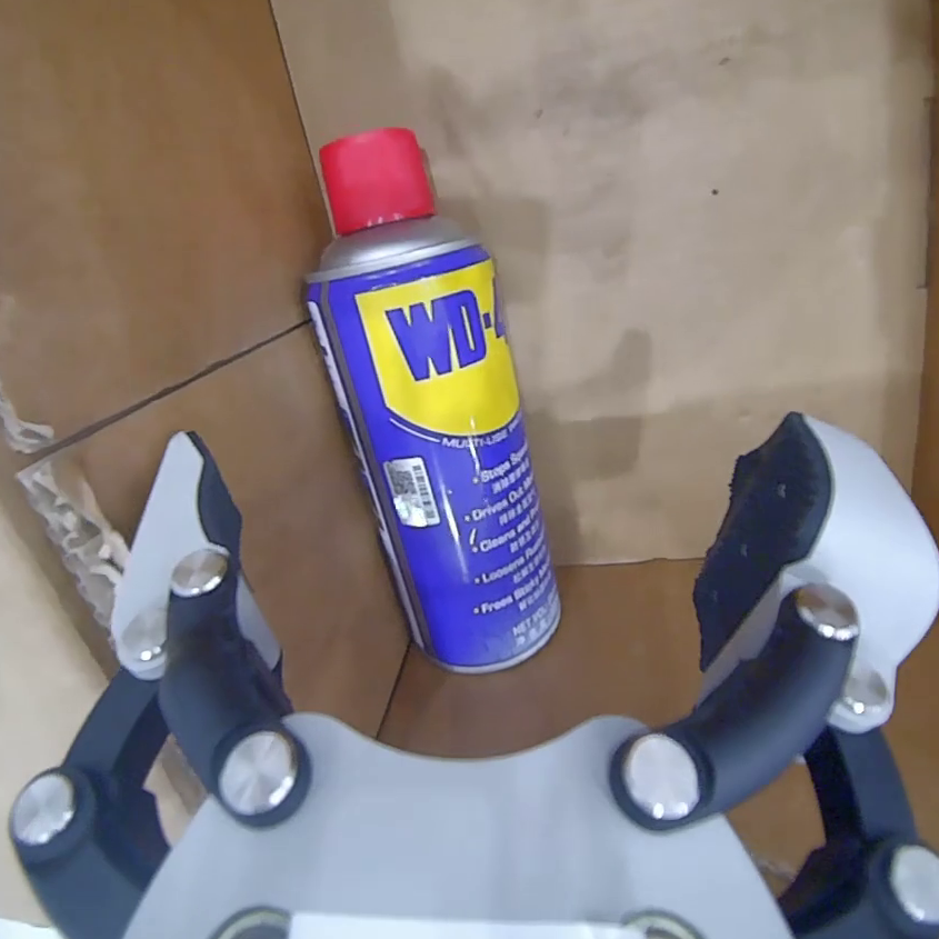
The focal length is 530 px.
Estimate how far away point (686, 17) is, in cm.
17.0
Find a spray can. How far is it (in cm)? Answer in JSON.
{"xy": [406, 308], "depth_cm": 15.7}
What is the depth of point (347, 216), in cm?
16.7
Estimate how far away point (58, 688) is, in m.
0.094
